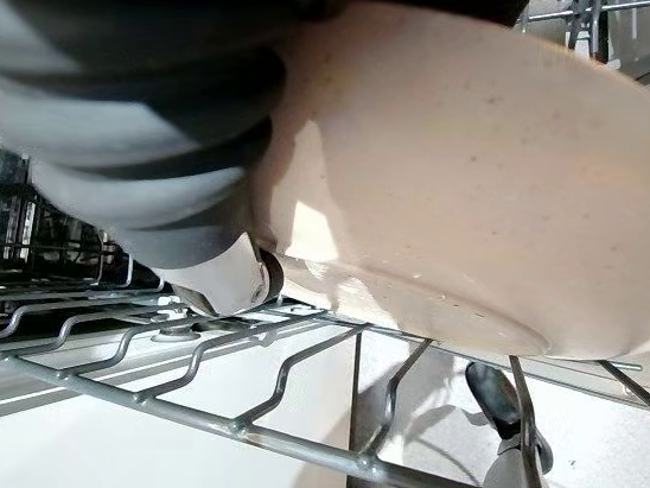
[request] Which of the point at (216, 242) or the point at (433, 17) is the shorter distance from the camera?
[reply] the point at (433, 17)
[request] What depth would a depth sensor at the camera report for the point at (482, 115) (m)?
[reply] 0.077 metres
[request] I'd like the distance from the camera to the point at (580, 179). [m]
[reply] 0.088 metres
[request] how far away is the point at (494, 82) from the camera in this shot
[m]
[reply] 0.070 metres
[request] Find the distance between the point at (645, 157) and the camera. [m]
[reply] 0.071 metres
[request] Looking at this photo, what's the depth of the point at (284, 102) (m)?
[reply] 0.083 metres
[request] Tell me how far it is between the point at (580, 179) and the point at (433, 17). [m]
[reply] 0.052 metres
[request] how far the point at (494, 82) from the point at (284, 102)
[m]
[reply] 0.042 metres
